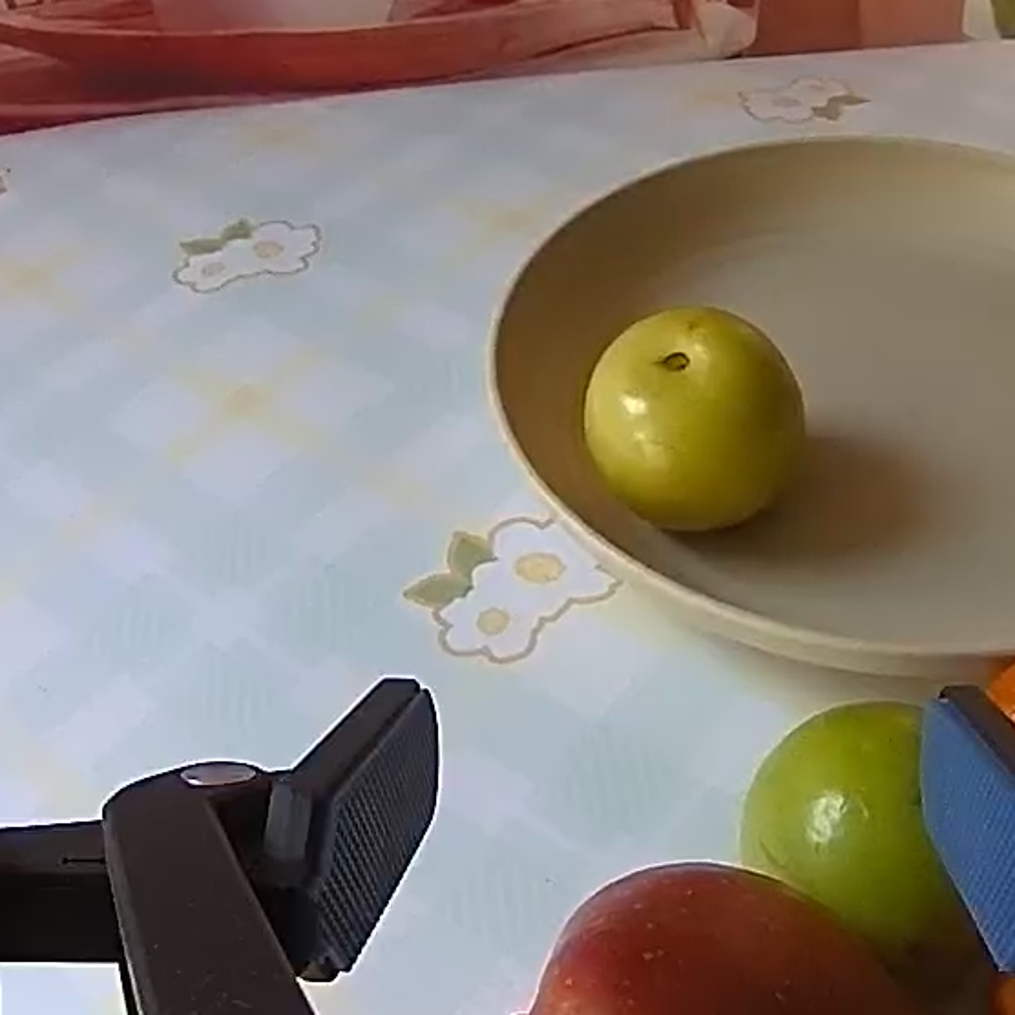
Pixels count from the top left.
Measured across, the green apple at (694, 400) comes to 4 centimeters.
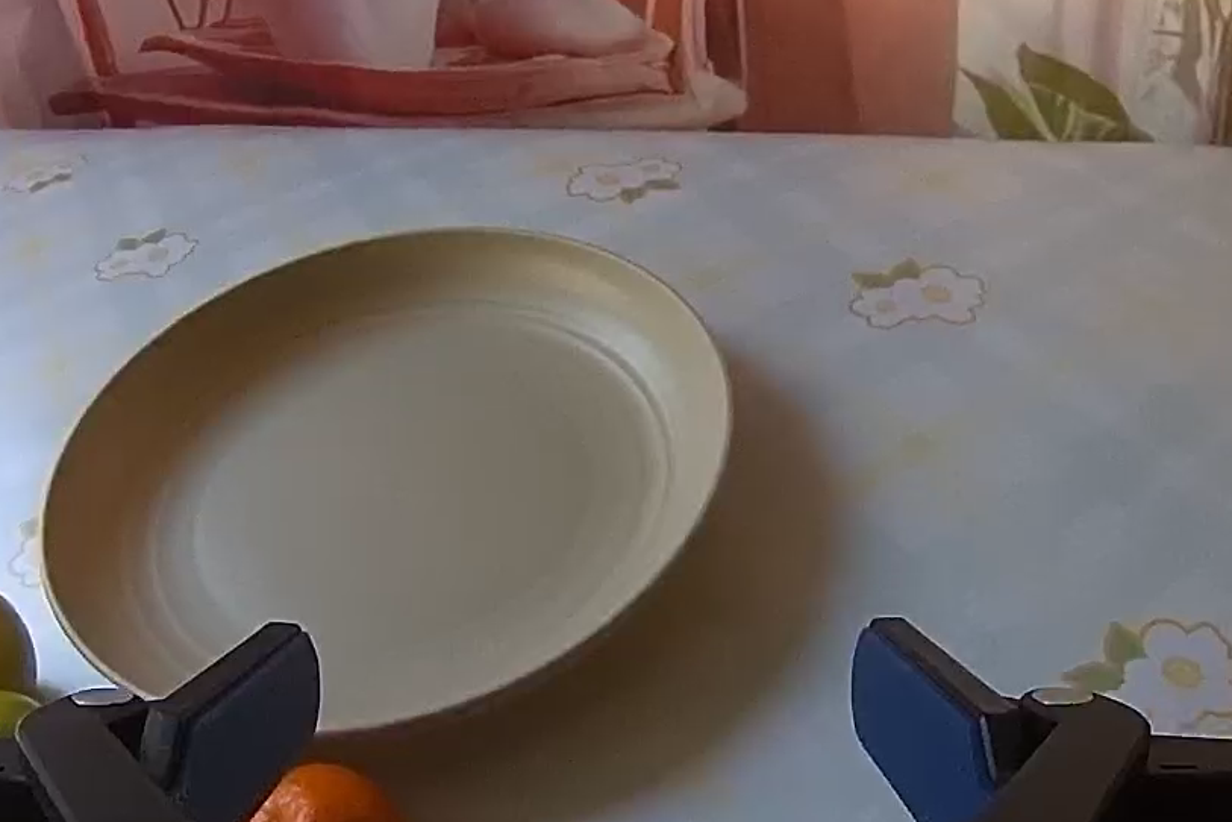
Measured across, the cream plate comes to 19 centimeters.
